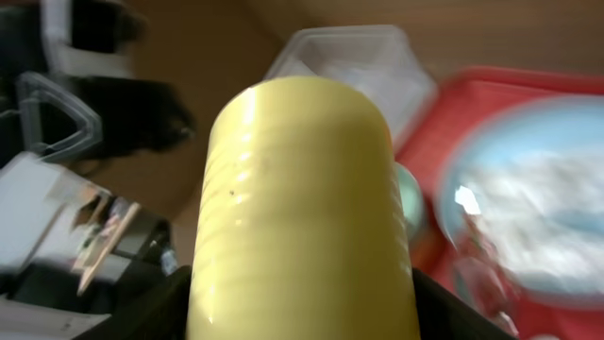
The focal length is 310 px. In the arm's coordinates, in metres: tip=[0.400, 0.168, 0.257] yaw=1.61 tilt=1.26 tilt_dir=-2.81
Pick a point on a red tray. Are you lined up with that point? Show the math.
Red tray: at (489, 89)
Going straight down, the gripper lands at: (298, 281)
Offset right in the image ~ 0.092 m
Offset up in the image ~ 0.287 m
Image right, in the arm's axes = (cos(yaw), sin(yaw)) = (cos(1.61), sin(1.61)) = (-0.039, 0.999)
Image up, in the arm's axes = (-sin(yaw), cos(yaw)) = (-0.999, -0.039)
Move = offset right * image right + offset up * image up = 0.092 * (-0.039, 0.999) + 0.287 * (-0.999, -0.039) = (-0.290, 0.081) m
New position = tip + move = (0.400, 0.168) + (-0.290, 0.081) = (0.110, 0.249) m
Distance to move = sqrt((-0.290)**2 + 0.081**2) = 0.301 m
Lined up (within 0.02 m)? 0.301 >= 0.02, so no
